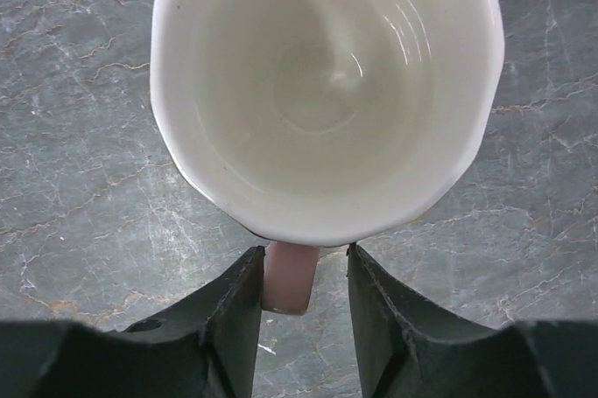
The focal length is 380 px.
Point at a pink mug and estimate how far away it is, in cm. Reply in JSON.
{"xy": [348, 114], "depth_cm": 11.4}
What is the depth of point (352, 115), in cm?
11.4
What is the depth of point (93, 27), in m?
0.19
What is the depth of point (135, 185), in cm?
20.8
